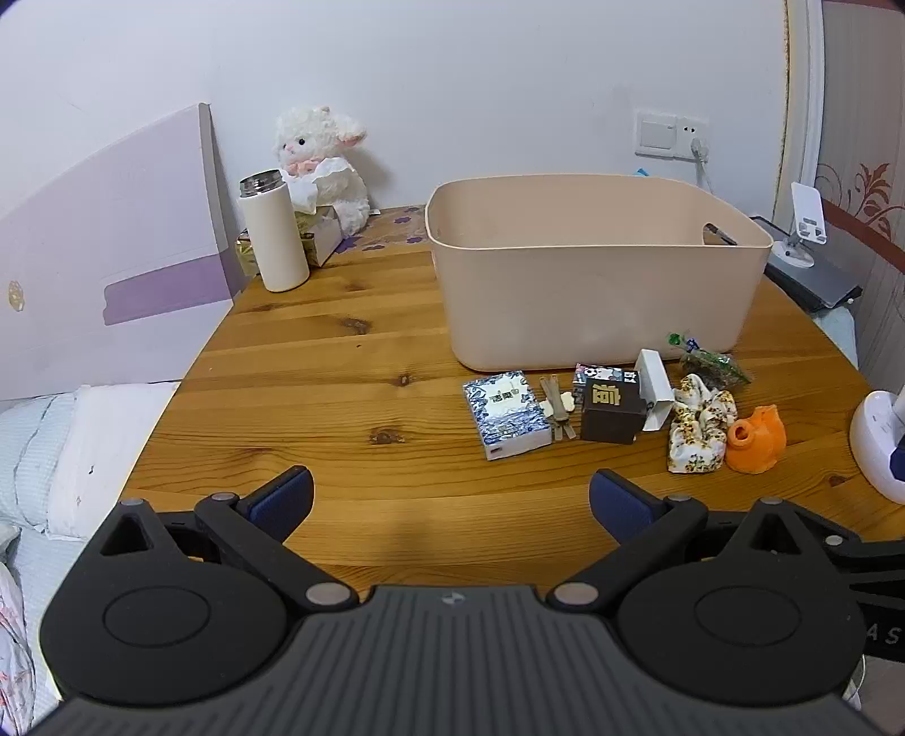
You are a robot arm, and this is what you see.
If the blue-white tissue pack rolls and bumps the green packet at column 712, row 363, does the green packet at column 712, row 363 get pushed left or right as the camera sees it?
=> right
If a sheet slid horizontally across the camera's lens and covered the orange plush toy before the plush lamb, which side did it come in from, right or left?
=> right
Someone says the floral scrunchie is nearer to the camera than the white flask. Are they right?
=> yes
If a spotlight crossed the photo starting at the left edge, would it light the dark brown box at column 613, row 411 before or after lighting the centre?
=> after
Copying the photo's arrangement of the blue-white tissue pack and the plush lamb onto a shelf, which side would the blue-white tissue pack occupy, right or left?
=> right
Suppose the arm on whichever side of the frame is closer handles the floral scrunchie. Is that the left-side arm?
=> no
